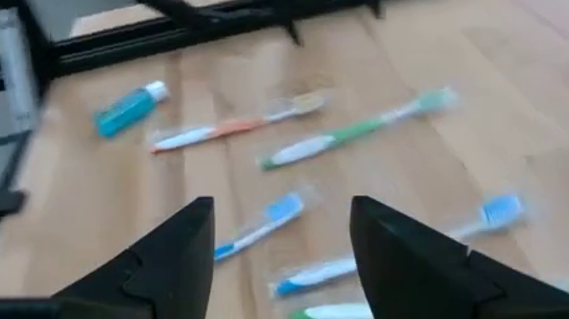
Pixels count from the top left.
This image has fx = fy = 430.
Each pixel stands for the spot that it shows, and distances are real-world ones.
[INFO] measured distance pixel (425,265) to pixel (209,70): 475 mm
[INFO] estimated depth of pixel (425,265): 74 mm
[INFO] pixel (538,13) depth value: 509 mm
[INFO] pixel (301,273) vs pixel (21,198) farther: pixel (21,198)
